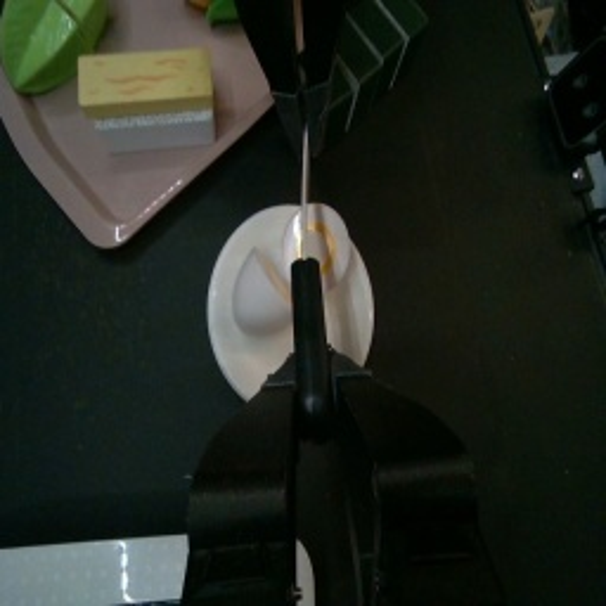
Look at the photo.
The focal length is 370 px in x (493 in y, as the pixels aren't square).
Along the viewing direction, how far away is the spot at pixel (46,538)? Reply in plain English.

Measured from the camera, the spot at pixel (46,538) is 19.4 cm away.

Which one is less deep in the scene, the spot at pixel (102,110) or the spot at pixel (67,95)? Reply in plain English.

The nearer to the camera, of the spot at pixel (102,110) and the spot at pixel (67,95), is the spot at pixel (102,110).

Compared with the spot at pixel (124,62), is the spot at pixel (178,571) closer to the camera?

yes

How far does the spot at pixel (124,62) sit from the spot at pixel (41,429)? Reply in plain English.

The vector from the spot at pixel (41,429) to the spot at pixel (124,62) has a length of 16.4 cm.

please estimate depth for the spot at pixel (495,372)
Reply in plain English.

The spot at pixel (495,372) is at a depth of 23.4 cm.

Is the spot at pixel (41,429) more distant from the camera than 16 cm?

yes

need distance the spot at pixel (46,538) to the spot at pixel (102,110)
Reply in plain English.

The real-world distance between the spot at pixel (46,538) and the spot at pixel (102,110) is approximately 18.0 cm.

